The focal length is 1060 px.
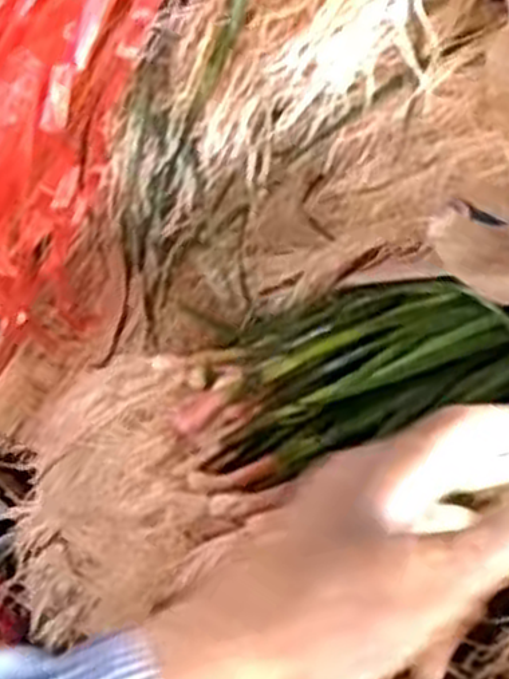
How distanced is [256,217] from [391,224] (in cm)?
7.6

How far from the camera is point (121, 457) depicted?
1.772ft

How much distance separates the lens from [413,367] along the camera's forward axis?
0.509m

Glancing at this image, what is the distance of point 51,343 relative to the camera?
0.737 meters

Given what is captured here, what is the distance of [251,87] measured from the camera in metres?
0.522

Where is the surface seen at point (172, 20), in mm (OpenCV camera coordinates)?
(-43, -165, 534)

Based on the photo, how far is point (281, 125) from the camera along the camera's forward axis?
0.526m

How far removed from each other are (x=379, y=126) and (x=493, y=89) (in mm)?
60

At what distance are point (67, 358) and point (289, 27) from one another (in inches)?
12.25

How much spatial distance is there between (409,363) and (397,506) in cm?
17.6

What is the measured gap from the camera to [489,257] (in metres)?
0.496

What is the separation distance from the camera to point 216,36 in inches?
20.81

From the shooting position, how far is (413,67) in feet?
1.664

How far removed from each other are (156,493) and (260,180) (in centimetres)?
18.3

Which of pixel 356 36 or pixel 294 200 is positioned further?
pixel 294 200

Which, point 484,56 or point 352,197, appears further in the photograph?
point 352,197

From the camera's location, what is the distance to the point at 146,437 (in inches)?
20.73

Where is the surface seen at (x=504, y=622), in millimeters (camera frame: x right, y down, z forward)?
(101, 114, 447)

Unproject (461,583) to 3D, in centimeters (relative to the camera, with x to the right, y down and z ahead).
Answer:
(6.1, 7.2, 32.6)

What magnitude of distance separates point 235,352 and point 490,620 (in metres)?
0.183
